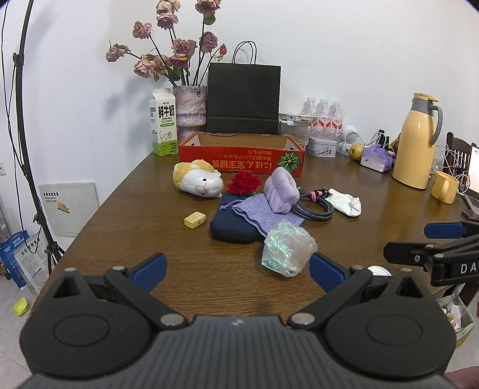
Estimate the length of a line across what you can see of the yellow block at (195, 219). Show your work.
True span ≈ 3.6 cm
Edge pixels: (185, 225), (205, 214)
Span in pixels = √((205 − 185)² + (225 − 214)²) = 23 px
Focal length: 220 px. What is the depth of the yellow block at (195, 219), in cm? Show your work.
Depth = focal length × true span ÷ span in pixels = 220 × 3.6 ÷ 23 = 34.4 cm
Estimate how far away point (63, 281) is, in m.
0.067
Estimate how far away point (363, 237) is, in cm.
32.9
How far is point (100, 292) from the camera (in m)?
0.079
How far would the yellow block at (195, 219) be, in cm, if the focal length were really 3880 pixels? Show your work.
Depth = focal length × true span ÷ span in pixels = 3880 × 3.6 ÷ 23 = 607.3 cm
